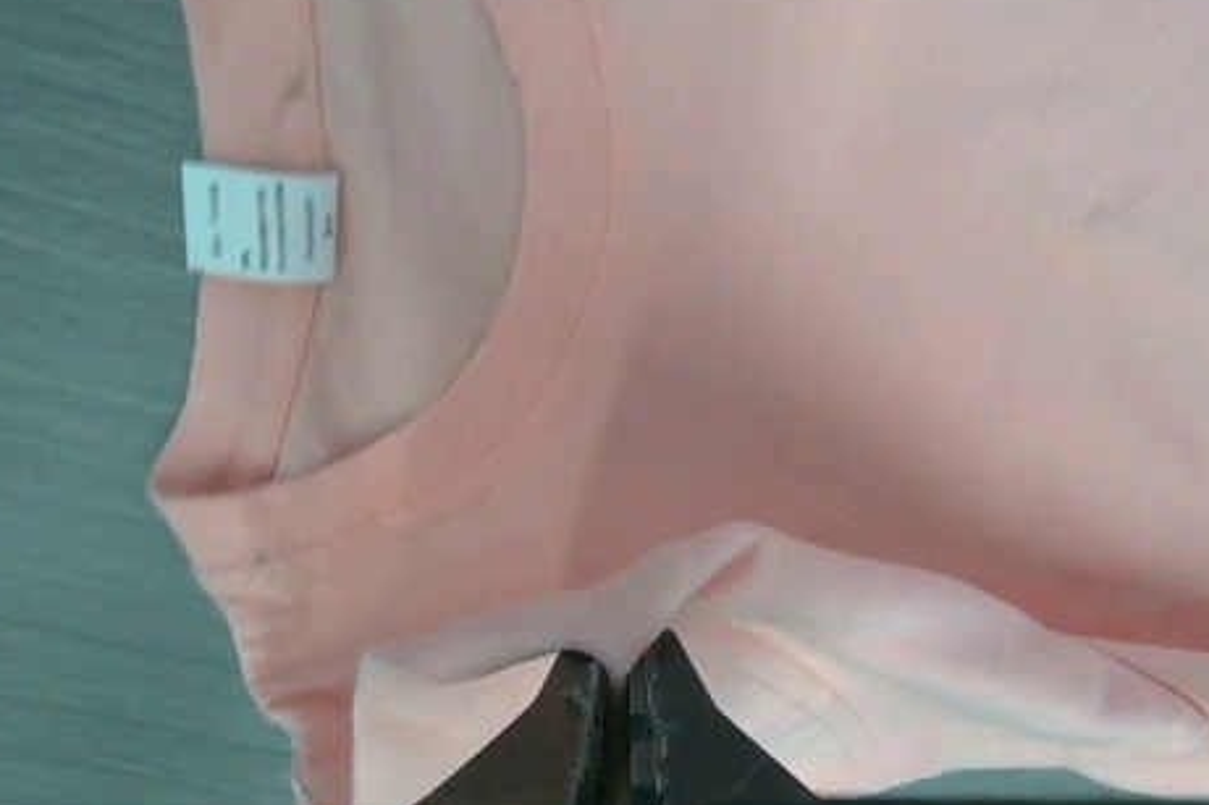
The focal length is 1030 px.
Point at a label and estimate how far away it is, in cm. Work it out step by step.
Position in the image: (260, 224)
Edge pixels: (255, 281), (260, 171)
Size in the image = sqrt((260 - 255)^2 + (281 - 171)^2) = 110 px
Physical size ≈ 2.5 cm
Distance = focal length * physical size / size in the image = 1030 * 2.5 / 110 = 23.4 cm
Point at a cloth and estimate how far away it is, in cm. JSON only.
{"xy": [919, 294], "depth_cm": 26.0}
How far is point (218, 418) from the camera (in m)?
0.27
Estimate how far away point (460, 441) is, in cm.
27.0
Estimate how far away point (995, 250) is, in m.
0.26
